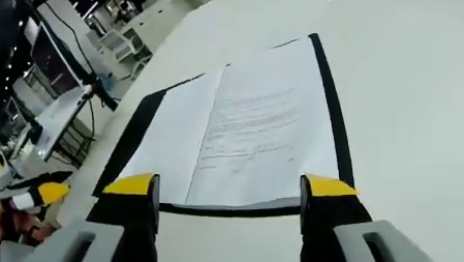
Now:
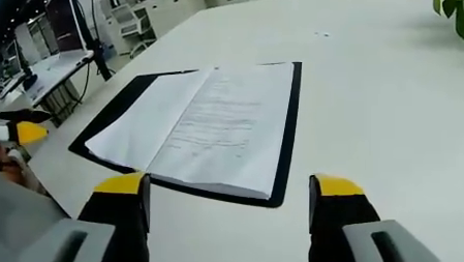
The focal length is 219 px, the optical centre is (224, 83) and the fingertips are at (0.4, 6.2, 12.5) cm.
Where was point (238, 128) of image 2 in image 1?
[276, 126]
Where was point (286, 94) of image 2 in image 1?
[316, 71]
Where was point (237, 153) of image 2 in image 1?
[287, 157]
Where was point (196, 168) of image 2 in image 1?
[243, 186]
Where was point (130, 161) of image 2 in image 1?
[163, 196]
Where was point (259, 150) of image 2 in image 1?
[312, 145]
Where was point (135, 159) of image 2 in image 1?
[169, 193]
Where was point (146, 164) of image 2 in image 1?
[182, 196]
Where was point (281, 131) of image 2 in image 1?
[327, 115]
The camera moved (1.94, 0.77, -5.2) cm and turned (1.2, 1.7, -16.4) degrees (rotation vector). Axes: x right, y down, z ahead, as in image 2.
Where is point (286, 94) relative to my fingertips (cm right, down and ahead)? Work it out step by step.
Same point in image 1: (316, 71)
Lens distortion: too large to triangulate
Depth by eye ≈ 36.3 cm
Right of the camera ≈ 10.6 cm
Down from the camera ≈ 1.9 cm
Offset = (right, down, depth) − fingertips = (10.6, 1.9, 36.3) − (0.4, 6.2, 12.5) = (10.2, -4.3, 23.8) cm
Would closing now pinch that exact spot? no
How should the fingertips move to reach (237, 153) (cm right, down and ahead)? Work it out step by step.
Same point in image 1: (287, 157)
Lens distortion: too large to triangulate
Depth by eye ≈ 27.7 cm
Right of the camera ≈ 1.6 cm
Down from the camera ≈ 9.2 cm
Offset = (right, down, depth) − fingertips = (1.6, 9.2, 27.7) − (0.4, 6.2, 12.5) = (1.2, 3.0, 15.2) cm
Would closing now pinch that exact spot? no
